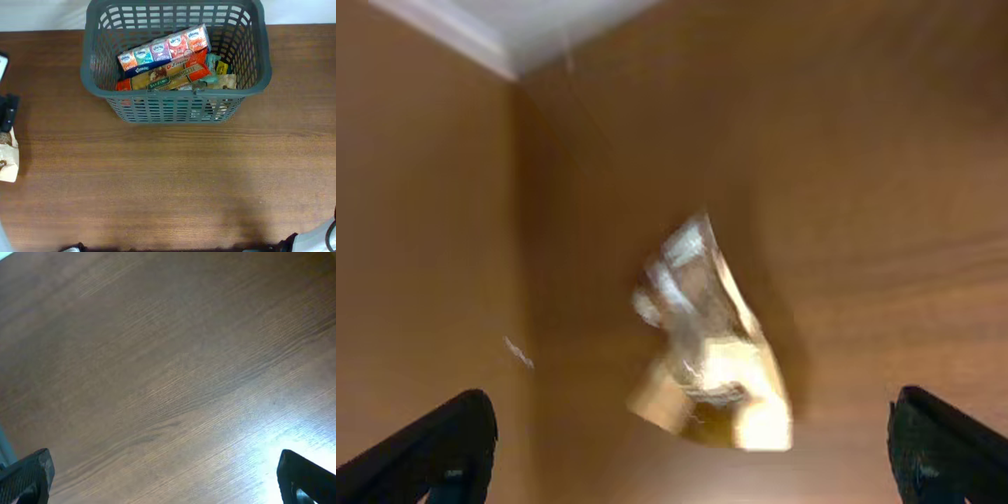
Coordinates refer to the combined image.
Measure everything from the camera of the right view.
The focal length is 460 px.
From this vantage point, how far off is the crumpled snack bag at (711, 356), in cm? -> 43.9 centimetres
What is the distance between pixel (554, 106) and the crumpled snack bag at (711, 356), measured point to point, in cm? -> 43.2 centimetres
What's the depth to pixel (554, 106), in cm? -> 66.1 centimetres
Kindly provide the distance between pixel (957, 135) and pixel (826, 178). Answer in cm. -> 12.1 centimetres
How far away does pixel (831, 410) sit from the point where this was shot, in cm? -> 41.6 centimetres
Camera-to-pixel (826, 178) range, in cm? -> 44.8 centimetres
